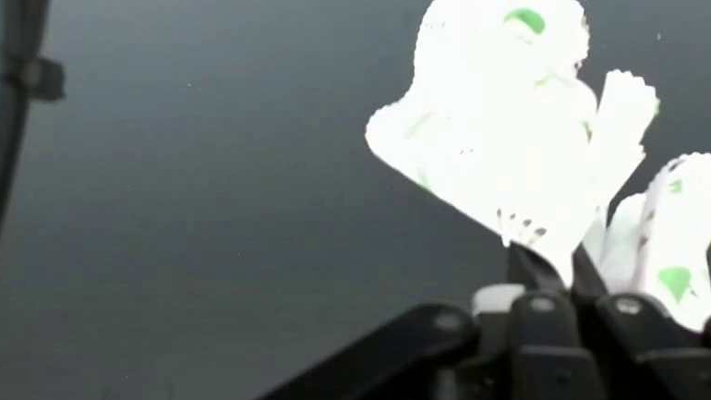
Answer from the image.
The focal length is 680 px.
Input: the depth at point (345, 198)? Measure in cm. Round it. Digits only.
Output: 55
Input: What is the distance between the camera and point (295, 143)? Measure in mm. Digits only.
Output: 553
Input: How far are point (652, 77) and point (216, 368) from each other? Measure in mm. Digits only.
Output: 454
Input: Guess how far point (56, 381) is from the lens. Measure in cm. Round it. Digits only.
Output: 70
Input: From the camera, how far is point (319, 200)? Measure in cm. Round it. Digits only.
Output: 56
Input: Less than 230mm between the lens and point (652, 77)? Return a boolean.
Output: false
